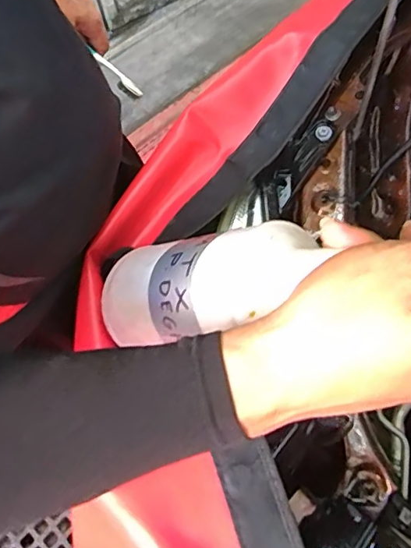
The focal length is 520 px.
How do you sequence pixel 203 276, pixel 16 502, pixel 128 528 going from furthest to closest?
pixel 128 528
pixel 203 276
pixel 16 502

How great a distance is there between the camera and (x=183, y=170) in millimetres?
486

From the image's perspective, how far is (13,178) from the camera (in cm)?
29.5

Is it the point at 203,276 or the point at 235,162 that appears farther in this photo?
the point at 235,162

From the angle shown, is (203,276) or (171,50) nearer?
(203,276)

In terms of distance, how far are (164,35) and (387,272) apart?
1.924 metres

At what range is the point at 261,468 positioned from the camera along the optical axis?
1.240 ft

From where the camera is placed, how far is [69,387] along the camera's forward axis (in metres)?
0.246

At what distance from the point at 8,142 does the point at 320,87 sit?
0.316 m

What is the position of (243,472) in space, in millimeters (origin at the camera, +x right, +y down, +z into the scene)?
(27, 128, 376)

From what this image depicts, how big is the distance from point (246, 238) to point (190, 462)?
0.166m

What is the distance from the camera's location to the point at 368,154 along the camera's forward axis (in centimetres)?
61.5

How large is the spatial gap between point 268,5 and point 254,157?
68.29 inches

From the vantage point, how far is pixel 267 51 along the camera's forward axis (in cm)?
48.7

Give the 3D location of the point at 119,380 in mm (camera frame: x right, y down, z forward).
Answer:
(-37, 43, 242)

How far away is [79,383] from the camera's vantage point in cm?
24.7

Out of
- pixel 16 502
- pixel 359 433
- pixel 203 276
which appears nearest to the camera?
pixel 16 502

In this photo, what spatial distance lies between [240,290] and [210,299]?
1.9 cm

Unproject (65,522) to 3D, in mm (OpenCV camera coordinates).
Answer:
(-257, 448, 1098)

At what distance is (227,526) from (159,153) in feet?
0.970

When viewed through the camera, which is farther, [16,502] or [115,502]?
[115,502]

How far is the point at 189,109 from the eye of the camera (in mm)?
472

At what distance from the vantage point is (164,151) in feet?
1.548
